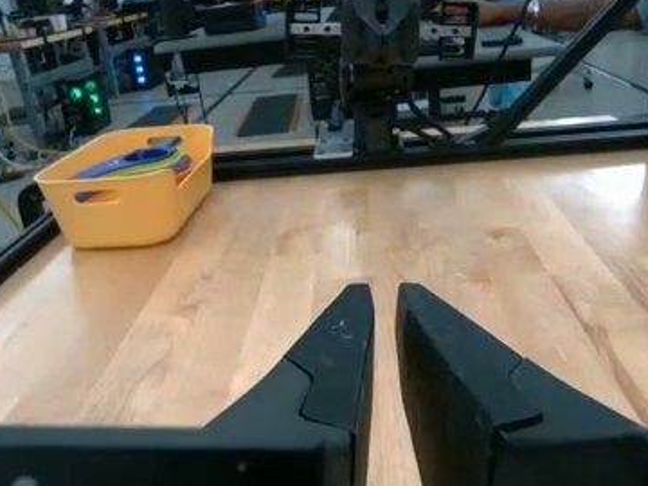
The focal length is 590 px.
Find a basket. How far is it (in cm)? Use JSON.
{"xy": [116, 211], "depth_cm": 56.5}
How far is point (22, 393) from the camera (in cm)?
38.5
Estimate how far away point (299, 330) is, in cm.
42.2
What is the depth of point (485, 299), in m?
0.436
